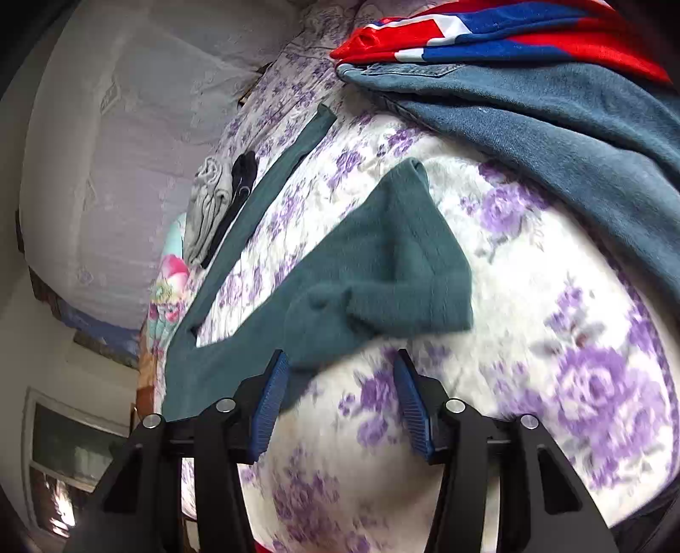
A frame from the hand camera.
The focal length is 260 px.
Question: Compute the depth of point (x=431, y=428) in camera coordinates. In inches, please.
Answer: 2.7 inches

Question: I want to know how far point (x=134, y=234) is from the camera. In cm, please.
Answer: 85.2 centimeters

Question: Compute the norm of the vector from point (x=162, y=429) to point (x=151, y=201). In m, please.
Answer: 1.081 meters

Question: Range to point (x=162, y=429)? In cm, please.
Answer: 5.8 centimeters

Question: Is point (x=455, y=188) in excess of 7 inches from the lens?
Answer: no

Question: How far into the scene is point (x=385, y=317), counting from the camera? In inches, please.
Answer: 4.4 inches

